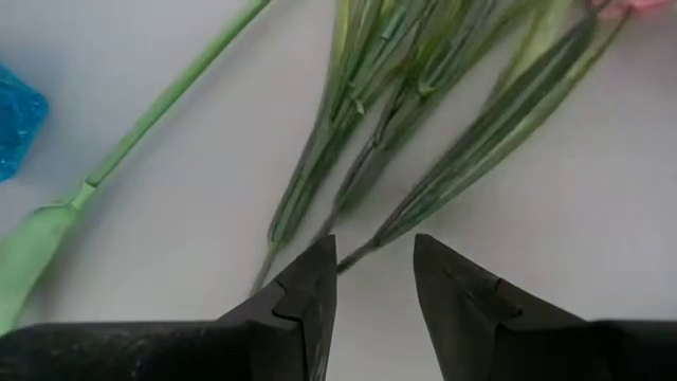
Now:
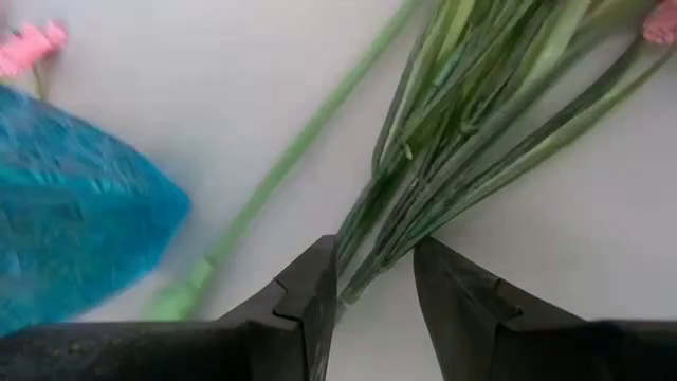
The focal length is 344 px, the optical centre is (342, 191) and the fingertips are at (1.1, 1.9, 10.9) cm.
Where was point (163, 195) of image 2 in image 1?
[11, 93]
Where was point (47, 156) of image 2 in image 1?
out of view
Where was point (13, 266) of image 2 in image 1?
out of view
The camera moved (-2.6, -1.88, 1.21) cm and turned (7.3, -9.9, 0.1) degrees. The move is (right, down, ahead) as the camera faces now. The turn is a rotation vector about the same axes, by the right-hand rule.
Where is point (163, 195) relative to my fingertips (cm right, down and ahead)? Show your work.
In image 1: (11, 93)
Lens distortion: small
With the camera's turn undone = (11, 93) rotated by (-7.3, 9.9, -0.1) degrees = (116, 149)
Shift in x = 116 - 163 = -47 px
Pixels from centre = 116 - 342 = -226 px
Depth = (focal length × move right - pixels from centre × move ahead) / shift = (344 × (-2.6) - (-226) × 1.21) / (-47) = (-894.4 - (-273.46)) / (-47) = -620.94 / (-47) = 13.2 cm
Right of the camera = (x - centre x) × depth / focal length = (163 - 342) × 13.2 / 344 = -6.9 cm
Down from the camera = (y - centre y) × depth / focal length = (195 - 191) × 13.2 / 344 = 0.2 cm
Offset = (right, down, depth) - fingertips = (-6.9, 0.2, 13.2) - (1.1, 1.9, 10.9) = (-8.0, -1.7, 2.3) cm
Between the fingers? no
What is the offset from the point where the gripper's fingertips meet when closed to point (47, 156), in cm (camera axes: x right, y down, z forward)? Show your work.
In image 1: out of view, so can't triangulate
Depth by eye ≈ 9.1 cm
Right of the camera ≈ -8.0 cm
Down from the camera ≈ -1.0 cm
Offset = (right, down, depth) - fingertips = (-8.0, -1.0, 9.1) - (1.1, 1.9, 10.9) = (-9.1, -2.9, -1.8) cm
Between the fingers? no
